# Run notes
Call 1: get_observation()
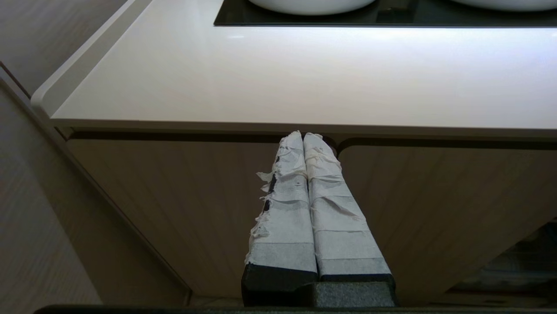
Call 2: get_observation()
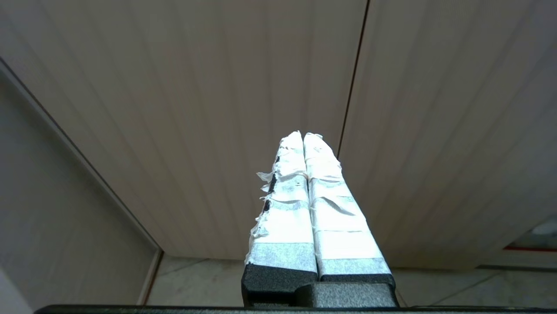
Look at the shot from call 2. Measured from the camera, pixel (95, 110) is 0.427m away.
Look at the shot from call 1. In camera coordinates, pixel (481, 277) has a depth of 0.889m.
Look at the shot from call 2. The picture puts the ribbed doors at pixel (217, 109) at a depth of 0.406m.
